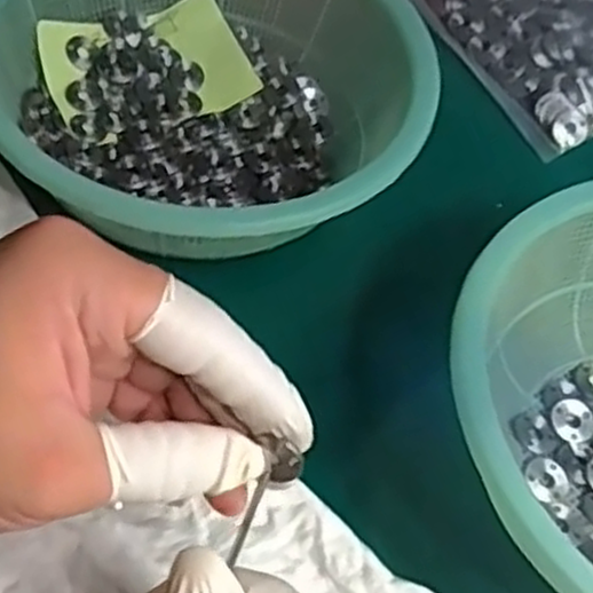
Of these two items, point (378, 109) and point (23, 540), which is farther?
point (378, 109)

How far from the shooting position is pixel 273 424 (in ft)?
0.773

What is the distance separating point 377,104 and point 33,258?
0.220 m

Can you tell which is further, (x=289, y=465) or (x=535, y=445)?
(x=535, y=445)

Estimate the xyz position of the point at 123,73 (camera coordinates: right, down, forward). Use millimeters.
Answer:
(-82, -104, 403)

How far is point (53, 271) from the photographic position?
214mm

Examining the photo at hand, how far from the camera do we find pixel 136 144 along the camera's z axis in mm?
386

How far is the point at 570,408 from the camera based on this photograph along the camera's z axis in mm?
355

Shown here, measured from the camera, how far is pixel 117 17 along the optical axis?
0.414 metres

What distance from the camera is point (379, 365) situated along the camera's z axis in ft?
1.203

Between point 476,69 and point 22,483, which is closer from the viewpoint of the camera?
point 22,483

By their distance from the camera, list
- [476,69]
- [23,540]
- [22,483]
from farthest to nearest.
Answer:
[476,69], [23,540], [22,483]

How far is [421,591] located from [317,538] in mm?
38

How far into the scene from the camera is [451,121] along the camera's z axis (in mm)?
463

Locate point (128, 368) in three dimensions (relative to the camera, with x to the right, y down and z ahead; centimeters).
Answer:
(-5.1, 2.2, 25.5)

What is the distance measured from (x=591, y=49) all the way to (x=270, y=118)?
17.0 cm

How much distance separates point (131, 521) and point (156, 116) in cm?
19.0

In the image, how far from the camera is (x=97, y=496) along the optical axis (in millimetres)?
213

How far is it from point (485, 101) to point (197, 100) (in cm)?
15.2

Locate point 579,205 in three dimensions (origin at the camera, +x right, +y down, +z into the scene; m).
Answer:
(0.101, -0.032, 0.336)

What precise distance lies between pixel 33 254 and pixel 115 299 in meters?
0.024

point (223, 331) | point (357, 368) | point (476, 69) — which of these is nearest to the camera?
point (223, 331)

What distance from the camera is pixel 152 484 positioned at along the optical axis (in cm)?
22.3
